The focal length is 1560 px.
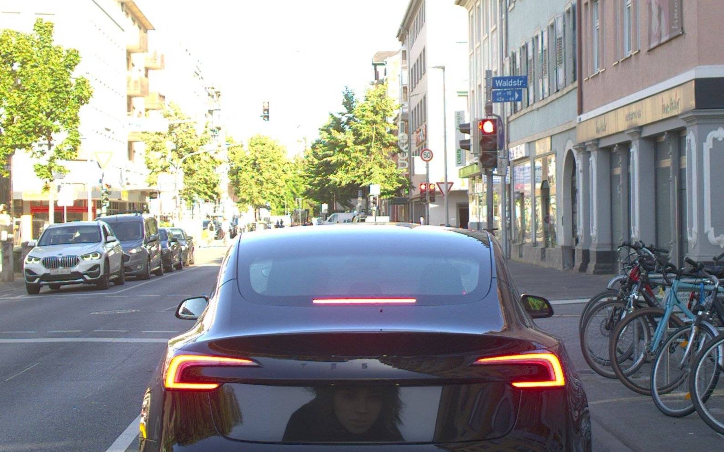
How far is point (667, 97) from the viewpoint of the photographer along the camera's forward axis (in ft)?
100

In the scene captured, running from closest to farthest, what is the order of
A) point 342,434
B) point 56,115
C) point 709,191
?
point 342,434
point 709,191
point 56,115

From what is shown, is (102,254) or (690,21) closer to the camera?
(690,21)

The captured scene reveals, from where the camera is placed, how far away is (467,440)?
18.9ft

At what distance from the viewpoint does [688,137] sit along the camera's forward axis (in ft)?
98.8

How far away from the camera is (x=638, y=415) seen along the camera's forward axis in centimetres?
1132

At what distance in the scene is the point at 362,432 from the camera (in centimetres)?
573

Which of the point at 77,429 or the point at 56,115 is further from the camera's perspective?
the point at 56,115

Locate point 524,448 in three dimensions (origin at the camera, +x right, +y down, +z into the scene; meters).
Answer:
(0.59, 0.81, 5.68)

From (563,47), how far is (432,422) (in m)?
40.1

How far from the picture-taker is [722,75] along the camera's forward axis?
1069 inches

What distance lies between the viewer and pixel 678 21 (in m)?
29.7

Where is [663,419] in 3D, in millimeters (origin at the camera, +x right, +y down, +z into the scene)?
(2170, 1385, 11188)

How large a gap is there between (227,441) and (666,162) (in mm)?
27451

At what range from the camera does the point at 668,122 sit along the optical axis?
30.8 metres

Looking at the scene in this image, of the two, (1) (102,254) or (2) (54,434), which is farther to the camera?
(1) (102,254)

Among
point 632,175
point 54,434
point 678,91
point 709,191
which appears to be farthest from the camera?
point 632,175

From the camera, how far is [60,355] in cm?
1696

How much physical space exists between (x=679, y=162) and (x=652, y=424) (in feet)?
68.3

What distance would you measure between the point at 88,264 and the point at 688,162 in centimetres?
1324

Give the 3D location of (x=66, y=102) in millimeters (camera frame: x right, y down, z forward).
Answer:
(-9908, -4114, 52189)

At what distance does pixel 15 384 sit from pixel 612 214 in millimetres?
24956

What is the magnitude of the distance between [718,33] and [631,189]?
406 inches
